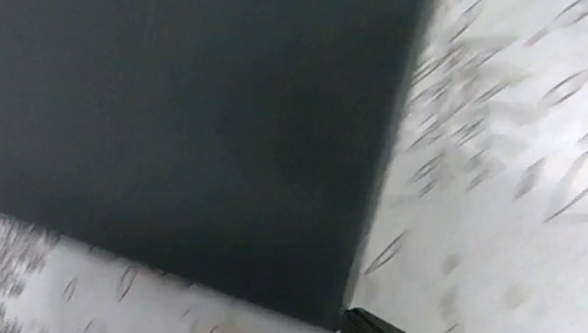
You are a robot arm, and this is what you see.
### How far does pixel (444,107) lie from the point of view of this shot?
14.5 cm

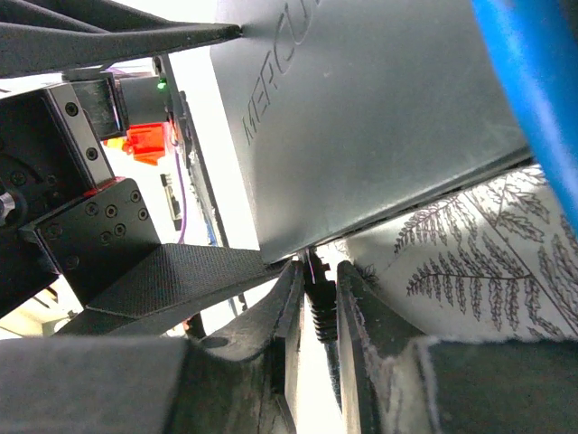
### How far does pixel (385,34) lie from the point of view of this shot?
6.6 cm

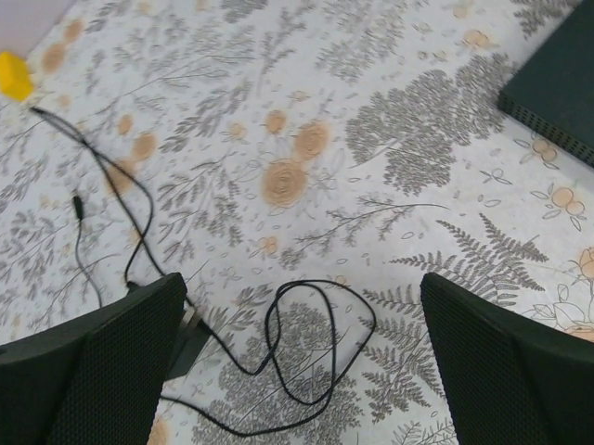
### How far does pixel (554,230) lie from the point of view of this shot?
24.5 cm

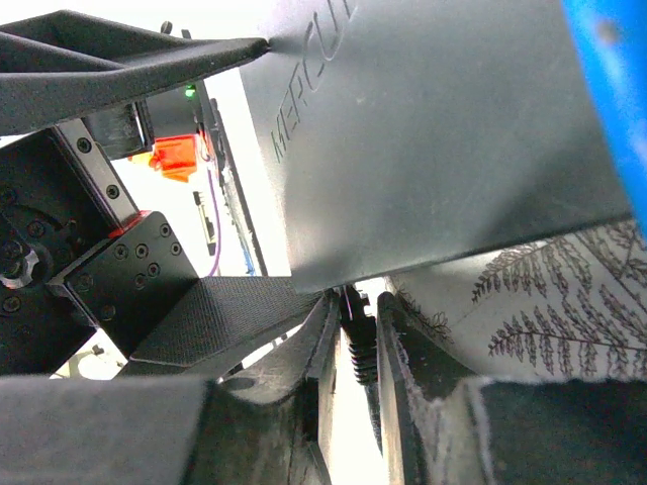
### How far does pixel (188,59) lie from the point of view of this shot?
11.8 cm

